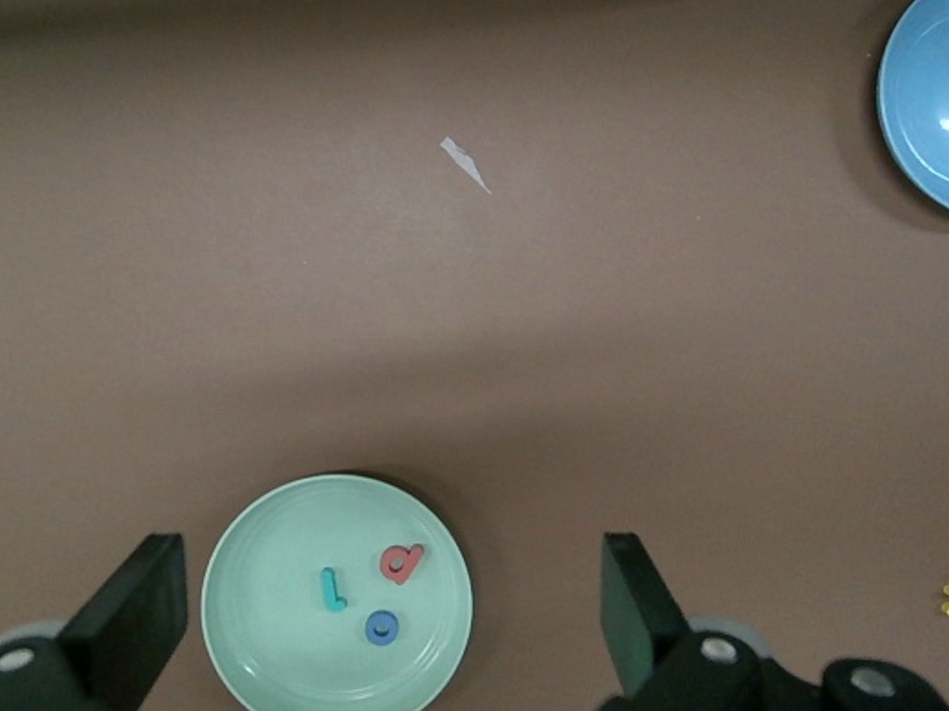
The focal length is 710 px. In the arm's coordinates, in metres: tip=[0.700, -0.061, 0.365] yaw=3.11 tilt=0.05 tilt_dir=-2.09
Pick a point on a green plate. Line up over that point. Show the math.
Green plate: pixel (291, 642)
Where the gripper would land: (416, 343)
Offset right in the image ≈ -0.100 m
Offset up in the image ≈ -0.222 m
Image right, in the arm's axes = (cos(yaw), sin(yaw)) = (cos(3.11), sin(3.11)) = (-1.000, 0.032)
Image up, in the arm's axes = (-sin(yaw), cos(yaw)) = (-0.032, -1.000)
Move = offset right · image right + offset up · image up = -0.100 · (-1.000, 0.032) + (-0.222) · (-0.032, -1.000) = (0.107, 0.219) m
New position = tip + move = (0.700, -0.061) + (0.107, 0.219) = (0.807, 0.158) m
Distance to move = √(0.107² + 0.219²) = 0.244 m
Already lined up (within 0.02 m)? 0.244 ≥ 0.02, so no
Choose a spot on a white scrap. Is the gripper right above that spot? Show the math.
White scrap: pixel (448, 146)
Where the gripper would land: (416, 343)
Offset right in the image ≈ 0.028 m
Offset up in the image ≈ 0.150 m
Image right, in the arm's axes = (cos(yaw), sin(yaw)) = (cos(3.11), sin(3.11)) = (-1.000, 0.032)
Image up, in the arm's axes = (-sin(yaw), cos(yaw)) = (-0.032, -1.000)
Move = offset right · image right + offset up · image up = 0.028 · (-1.000, 0.032) + 0.150 · (-0.032, -1.000) = (-0.033, -0.149) m
New position = tip + move = (0.700, -0.061) + (-0.033, -0.149) = (0.667, -0.210) m
Distance to move = √((-0.033)² + (-0.149)²) = 0.153 m
Lined up (within 0.02 m)? 0.153 ≥ 0.02, so no
